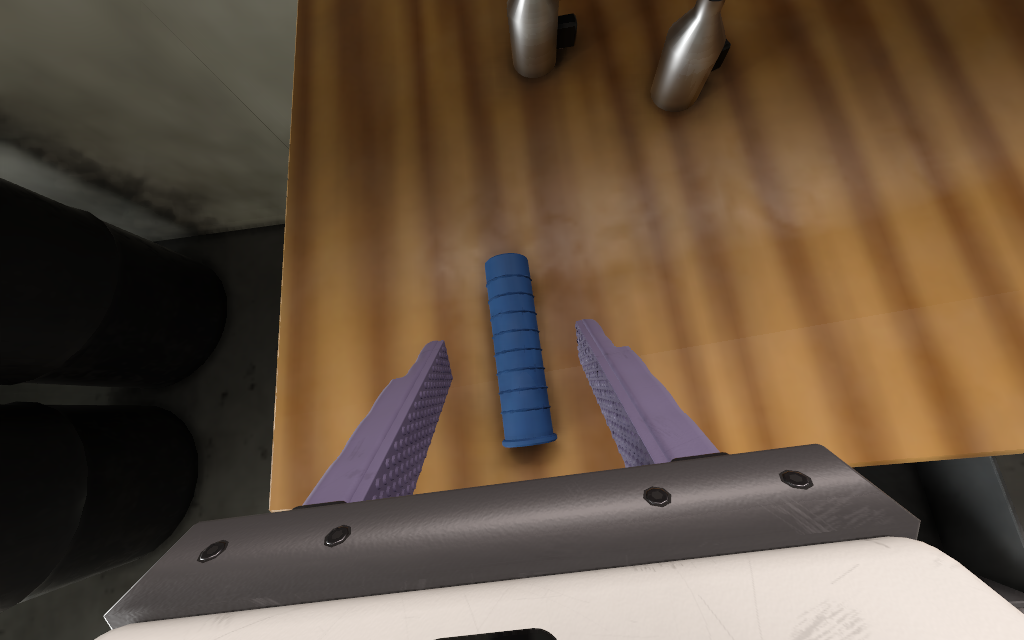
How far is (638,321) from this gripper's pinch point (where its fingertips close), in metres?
0.10

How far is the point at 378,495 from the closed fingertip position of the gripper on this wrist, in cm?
11.6

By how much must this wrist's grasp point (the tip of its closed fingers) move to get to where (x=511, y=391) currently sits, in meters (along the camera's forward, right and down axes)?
(0.015, -0.001, 0.026)

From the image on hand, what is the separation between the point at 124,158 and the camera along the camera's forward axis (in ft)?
3.26

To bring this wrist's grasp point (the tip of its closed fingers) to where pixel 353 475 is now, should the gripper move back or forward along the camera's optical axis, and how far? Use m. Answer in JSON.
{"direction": "back", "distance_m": 0.106}

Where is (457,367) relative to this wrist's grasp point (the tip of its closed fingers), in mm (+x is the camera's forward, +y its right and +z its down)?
(52, -38, 16)

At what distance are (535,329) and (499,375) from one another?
3.7 centimetres

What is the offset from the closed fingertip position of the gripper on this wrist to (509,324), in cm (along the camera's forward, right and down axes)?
(2.4, -0.2, -1.4)

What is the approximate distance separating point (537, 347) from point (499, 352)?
0.02 meters

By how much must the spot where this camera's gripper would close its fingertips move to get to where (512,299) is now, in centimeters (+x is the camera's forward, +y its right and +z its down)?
(2.7, 0.0, -3.0)

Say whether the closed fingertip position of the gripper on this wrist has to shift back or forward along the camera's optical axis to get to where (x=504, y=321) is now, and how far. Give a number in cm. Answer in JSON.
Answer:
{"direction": "forward", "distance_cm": 2.5}

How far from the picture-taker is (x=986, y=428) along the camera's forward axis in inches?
8.71

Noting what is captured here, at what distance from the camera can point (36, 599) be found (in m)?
1.15

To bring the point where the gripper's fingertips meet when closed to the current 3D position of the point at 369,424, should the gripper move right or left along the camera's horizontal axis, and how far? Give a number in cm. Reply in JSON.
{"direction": "left", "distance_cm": 4.9}

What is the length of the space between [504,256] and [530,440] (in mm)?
115

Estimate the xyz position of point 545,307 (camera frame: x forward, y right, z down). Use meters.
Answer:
(0.263, 0.024, -0.009)

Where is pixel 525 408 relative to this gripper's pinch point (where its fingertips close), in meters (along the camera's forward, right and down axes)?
(0.011, 0.008, 0.035)

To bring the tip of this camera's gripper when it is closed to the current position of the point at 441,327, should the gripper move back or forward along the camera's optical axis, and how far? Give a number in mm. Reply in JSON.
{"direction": "forward", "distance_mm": 59}

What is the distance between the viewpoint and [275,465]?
255 millimetres

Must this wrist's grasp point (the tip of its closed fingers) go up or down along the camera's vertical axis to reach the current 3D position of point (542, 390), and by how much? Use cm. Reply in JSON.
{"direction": "down", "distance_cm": 2.6}
